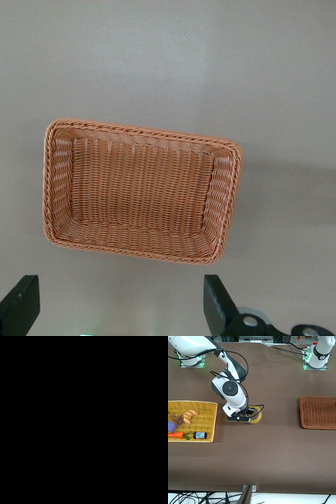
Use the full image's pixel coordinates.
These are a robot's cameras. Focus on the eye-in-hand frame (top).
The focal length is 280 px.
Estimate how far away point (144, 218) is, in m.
0.57
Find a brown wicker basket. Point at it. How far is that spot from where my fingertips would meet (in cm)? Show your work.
Where the fingertips would meet: at (121, 281), depth ≈ 16.4 cm
Brown wicker basket: at (137, 129), depth ≈ 47.0 cm
Ahead = object depth - fingertip depth = 47.0 - 16.4 = 30.6 cm
Right of the fingertips ≈ 0.7 cm
Down from the fingertips ≈ -14.0 cm
Straight-line distance = √(ahead² + right² + down²) = √(30.6² + 0.7² + (-14.0)²) = 33.7 cm
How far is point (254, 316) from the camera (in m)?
0.11
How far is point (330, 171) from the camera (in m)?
0.54
